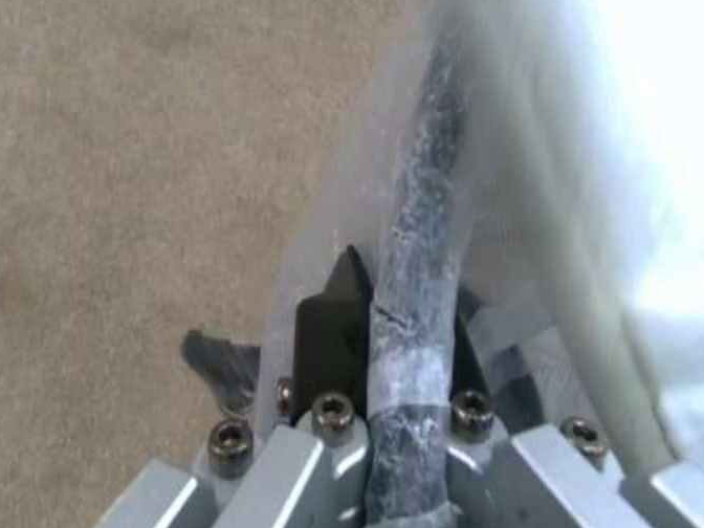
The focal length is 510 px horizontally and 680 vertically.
the spot at column 238, row 262 z-depth: 0.48 m
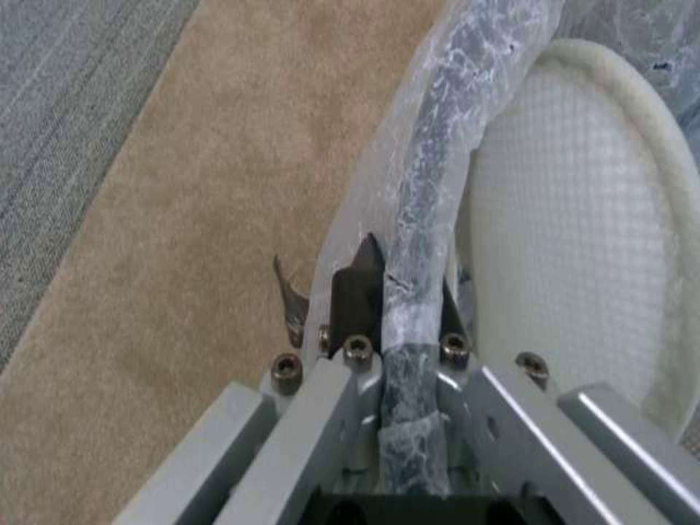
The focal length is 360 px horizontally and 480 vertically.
the spot at column 32, row 168 z-depth: 0.48 m
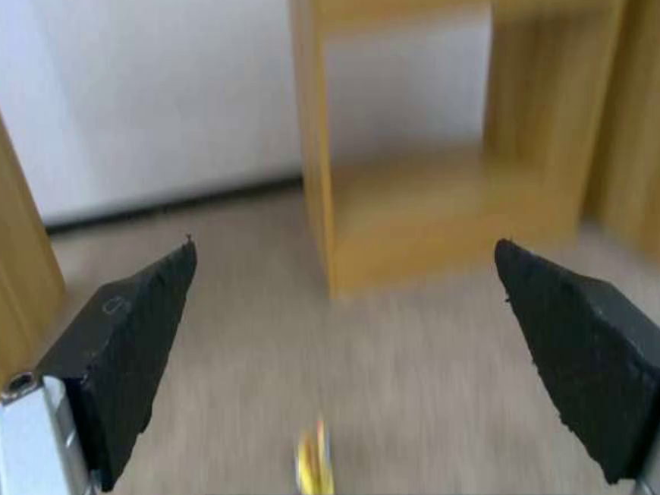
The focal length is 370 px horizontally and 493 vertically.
the spot at column 181, row 472 z-depth: 0.51 m
